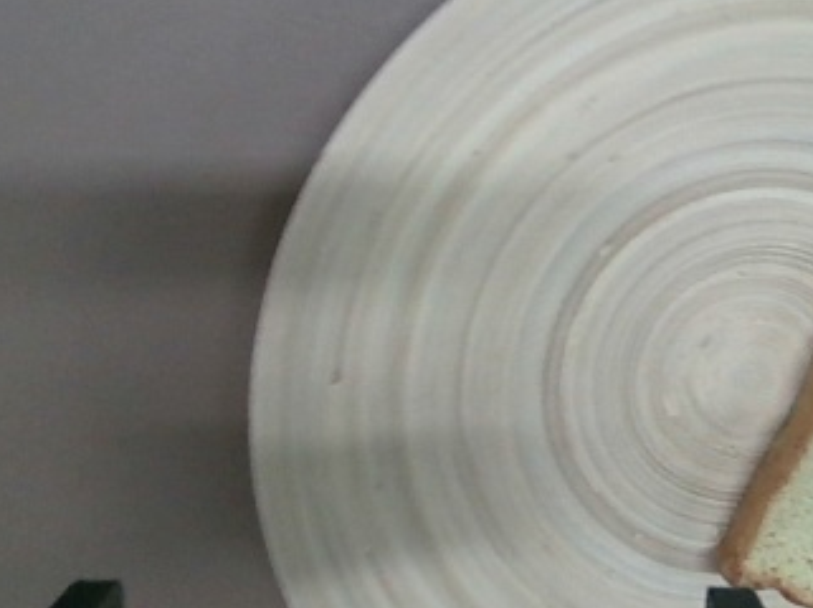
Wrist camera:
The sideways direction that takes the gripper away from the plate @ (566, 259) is left.
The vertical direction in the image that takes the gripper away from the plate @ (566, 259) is down.
